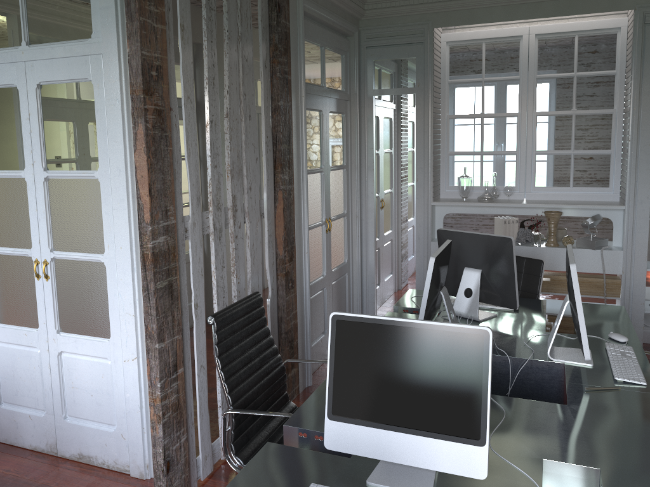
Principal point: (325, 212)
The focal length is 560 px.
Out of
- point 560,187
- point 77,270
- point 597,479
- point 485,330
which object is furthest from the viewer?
point 560,187

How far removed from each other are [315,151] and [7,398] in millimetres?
2531

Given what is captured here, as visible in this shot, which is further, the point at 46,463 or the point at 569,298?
the point at 46,463

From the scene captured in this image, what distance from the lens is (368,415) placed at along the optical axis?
1.67 metres

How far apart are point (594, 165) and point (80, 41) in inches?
156

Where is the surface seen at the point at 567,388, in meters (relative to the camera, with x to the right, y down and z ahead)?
(0.98, 0.71, 2.26)

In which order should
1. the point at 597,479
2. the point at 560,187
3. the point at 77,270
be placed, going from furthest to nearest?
1. the point at 560,187
2. the point at 77,270
3. the point at 597,479

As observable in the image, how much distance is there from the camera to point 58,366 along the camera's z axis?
3087mm

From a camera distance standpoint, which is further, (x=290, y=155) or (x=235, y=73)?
(x=290, y=155)

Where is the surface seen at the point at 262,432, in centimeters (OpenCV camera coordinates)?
(-28, 99, 251)

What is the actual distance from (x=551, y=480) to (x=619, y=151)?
11.6 ft

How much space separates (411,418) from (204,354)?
5.02 ft

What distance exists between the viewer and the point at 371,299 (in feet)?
16.9

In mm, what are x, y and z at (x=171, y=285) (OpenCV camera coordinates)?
(-692, 333, 2538)

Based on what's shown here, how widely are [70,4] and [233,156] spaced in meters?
1.09

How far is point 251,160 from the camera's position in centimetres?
327

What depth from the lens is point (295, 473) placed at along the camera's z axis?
172 centimetres

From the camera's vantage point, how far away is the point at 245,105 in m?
3.20

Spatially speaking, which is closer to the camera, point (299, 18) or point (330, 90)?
point (299, 18)

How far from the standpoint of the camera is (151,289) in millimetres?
2433

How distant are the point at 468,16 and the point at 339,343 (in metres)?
3.64

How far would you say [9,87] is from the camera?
2984 millimetres

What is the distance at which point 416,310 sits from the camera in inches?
133
